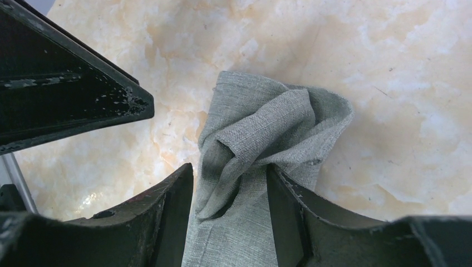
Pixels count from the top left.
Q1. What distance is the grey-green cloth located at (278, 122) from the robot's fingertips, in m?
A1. About 0.042m straight-line.

